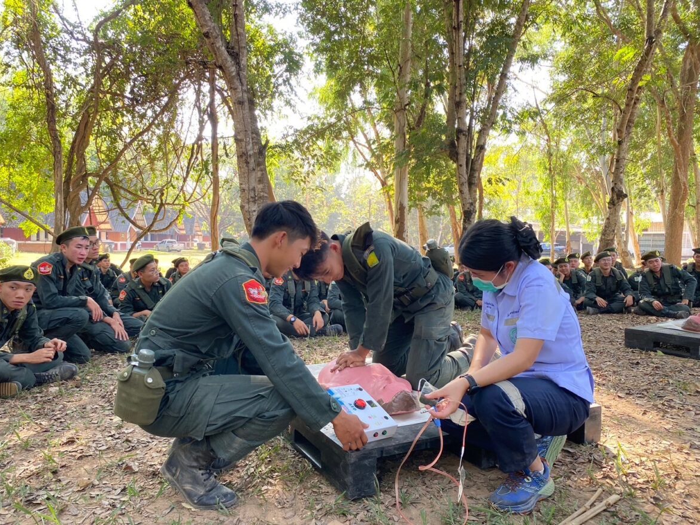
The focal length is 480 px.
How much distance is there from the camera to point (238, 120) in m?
6.07

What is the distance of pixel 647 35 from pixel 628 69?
74 cm

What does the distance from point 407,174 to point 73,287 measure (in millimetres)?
7066

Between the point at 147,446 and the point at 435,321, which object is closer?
the point at 147,446

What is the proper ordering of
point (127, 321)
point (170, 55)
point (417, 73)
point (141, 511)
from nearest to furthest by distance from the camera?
point (141, 511) < point (127, 321) < point (170, 55) < point (417, 73)

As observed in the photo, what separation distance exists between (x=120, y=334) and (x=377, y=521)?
4405 mm

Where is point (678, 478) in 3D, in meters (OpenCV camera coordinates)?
(1.68, 1.11, 2.46)

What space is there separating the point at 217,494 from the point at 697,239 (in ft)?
57.8

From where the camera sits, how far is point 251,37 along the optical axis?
31.8ft

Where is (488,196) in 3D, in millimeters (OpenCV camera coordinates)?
(4871, -2329, 16847)

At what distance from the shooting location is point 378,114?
13813mm

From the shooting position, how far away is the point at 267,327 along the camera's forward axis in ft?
6.86

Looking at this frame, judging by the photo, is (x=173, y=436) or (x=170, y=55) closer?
(x=173, y=436)

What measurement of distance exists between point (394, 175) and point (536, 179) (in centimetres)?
2036

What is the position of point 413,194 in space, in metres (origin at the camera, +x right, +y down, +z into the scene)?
(1.59, -1.71, 12.04)

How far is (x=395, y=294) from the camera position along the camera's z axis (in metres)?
3.59

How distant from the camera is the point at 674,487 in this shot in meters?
2.38

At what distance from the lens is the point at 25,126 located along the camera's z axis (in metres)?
9.80

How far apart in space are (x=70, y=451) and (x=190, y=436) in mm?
1198

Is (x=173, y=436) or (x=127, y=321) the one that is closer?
(x=173, y=436)

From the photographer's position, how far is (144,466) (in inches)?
106

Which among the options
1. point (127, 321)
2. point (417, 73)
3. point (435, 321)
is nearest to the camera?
point (435, 321)

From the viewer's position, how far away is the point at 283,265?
2.38 m
